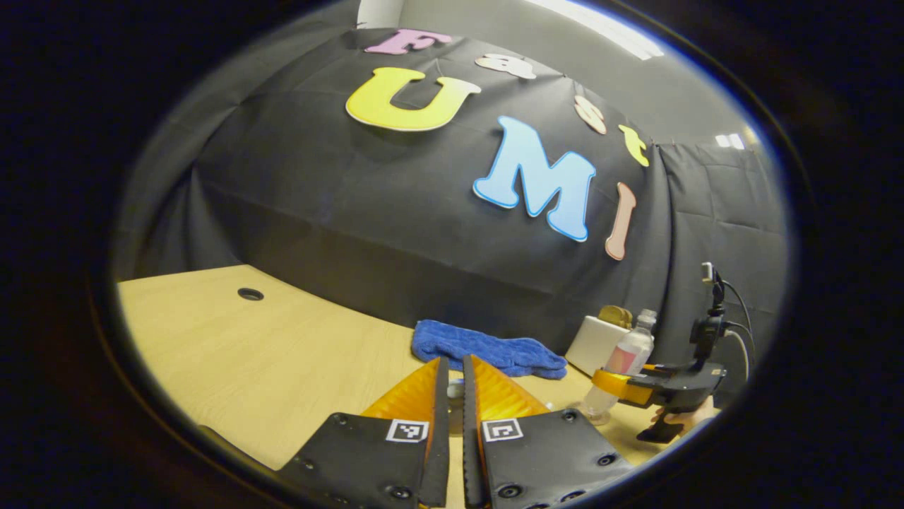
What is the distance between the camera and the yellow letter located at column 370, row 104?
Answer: around 438 millimeters
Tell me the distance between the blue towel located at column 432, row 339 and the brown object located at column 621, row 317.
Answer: around 498 millimeters
